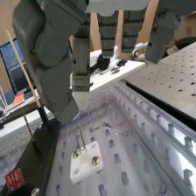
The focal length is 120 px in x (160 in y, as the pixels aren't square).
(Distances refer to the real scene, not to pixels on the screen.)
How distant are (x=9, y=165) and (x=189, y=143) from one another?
294 mm

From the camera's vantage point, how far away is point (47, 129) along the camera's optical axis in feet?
0.884

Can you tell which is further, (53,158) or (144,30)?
(144,30)

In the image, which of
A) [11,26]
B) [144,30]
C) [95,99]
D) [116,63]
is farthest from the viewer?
[144,30]

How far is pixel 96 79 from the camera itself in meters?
0.811

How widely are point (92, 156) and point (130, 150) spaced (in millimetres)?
47

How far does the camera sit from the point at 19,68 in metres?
0.947

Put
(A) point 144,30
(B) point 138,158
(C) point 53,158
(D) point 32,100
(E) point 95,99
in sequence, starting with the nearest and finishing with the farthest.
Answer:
(B) point 138,158 → (C) point 53,158 → (E) point 95,99 → (D) point 32,100 → (A) point 144,30

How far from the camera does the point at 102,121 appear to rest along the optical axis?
0.222 m

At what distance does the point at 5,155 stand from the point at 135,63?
27.92 inches

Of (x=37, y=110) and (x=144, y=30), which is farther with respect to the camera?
(x=144, y=30)

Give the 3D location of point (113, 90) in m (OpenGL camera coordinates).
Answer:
(0.038, 0.014, -0.325)

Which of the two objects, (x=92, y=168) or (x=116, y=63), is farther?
(x=116, y=63)

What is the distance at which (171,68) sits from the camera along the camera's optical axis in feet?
0.962

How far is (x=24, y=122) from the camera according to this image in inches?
26.26

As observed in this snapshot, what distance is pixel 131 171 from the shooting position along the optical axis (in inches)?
4.79

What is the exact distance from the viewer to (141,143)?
0.146 meters

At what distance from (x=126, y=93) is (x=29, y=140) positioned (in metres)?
0.243

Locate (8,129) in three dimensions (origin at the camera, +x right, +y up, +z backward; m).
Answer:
(-0.516, -0.135, -0.674)

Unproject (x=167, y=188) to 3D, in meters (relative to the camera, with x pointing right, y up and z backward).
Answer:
(0.056, -0.057, -0.098)

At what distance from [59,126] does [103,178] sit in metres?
0.165

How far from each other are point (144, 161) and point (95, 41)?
2465mm

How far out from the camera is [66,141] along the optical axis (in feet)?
0.701
